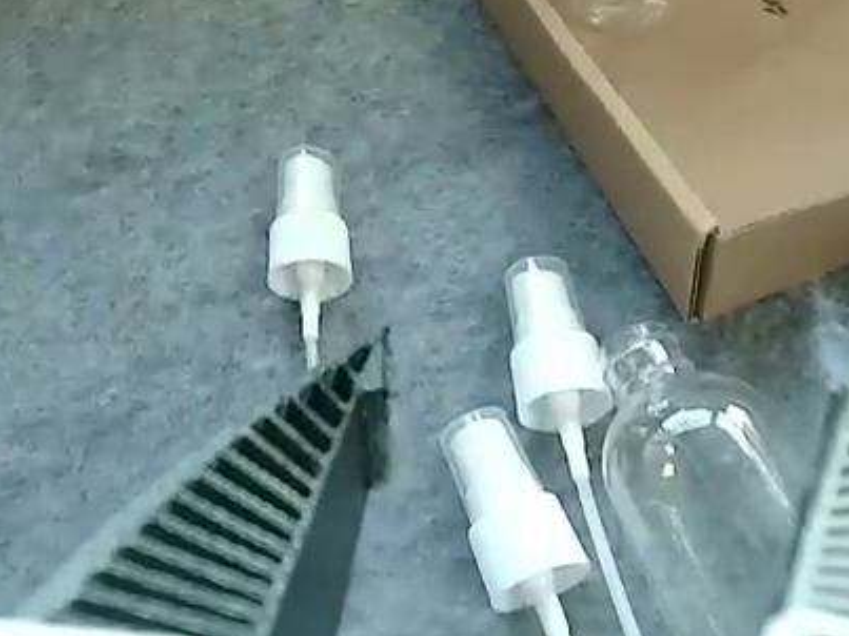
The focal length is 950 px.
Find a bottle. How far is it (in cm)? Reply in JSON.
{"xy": [696, 485], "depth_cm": 22.2}
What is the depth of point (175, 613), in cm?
8.6
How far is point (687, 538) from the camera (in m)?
0.216
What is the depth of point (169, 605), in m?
0.088
